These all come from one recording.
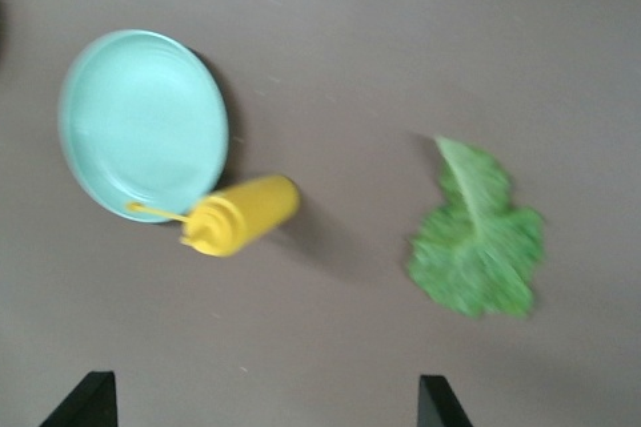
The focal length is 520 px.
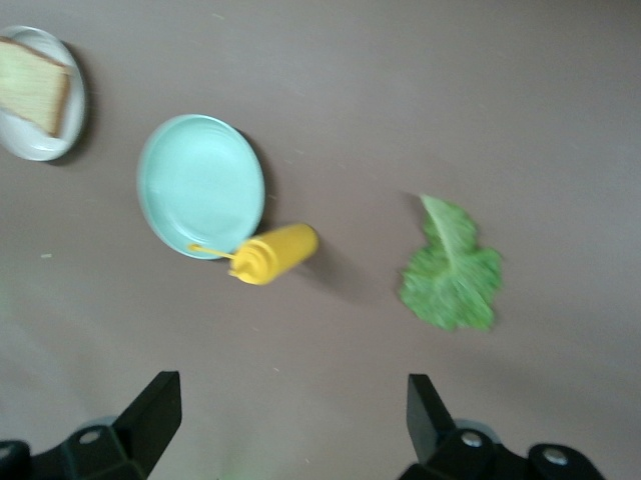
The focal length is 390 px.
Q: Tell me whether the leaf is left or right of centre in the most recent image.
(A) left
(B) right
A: B
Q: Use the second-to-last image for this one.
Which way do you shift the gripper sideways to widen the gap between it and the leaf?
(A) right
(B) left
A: B
